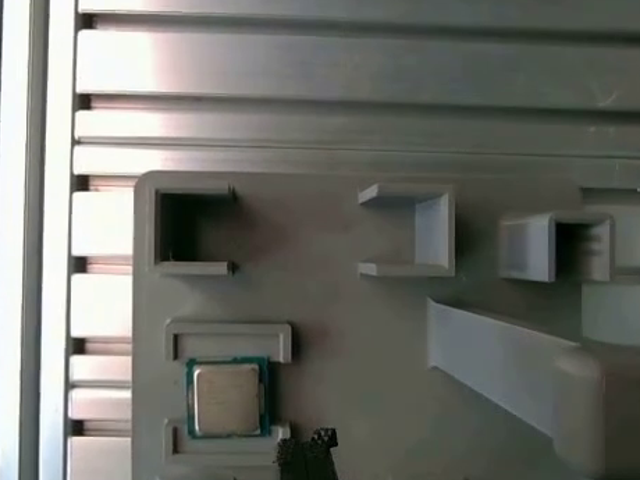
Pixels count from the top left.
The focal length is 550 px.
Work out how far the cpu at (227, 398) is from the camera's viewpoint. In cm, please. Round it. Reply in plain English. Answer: Looking through the camera, the cpu at (227, 398) is about 25 centimeters away.
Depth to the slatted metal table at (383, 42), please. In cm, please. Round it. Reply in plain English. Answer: The slatted metal table at (383, 42) sits 28 centimeters from the camera.
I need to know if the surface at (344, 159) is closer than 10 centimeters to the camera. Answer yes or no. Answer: no
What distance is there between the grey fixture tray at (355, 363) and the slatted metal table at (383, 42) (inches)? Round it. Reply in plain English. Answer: The segment joining the grey fixture tray at (355, 363) and the slatted metal table at (383, 42) has a length of 6 inches.
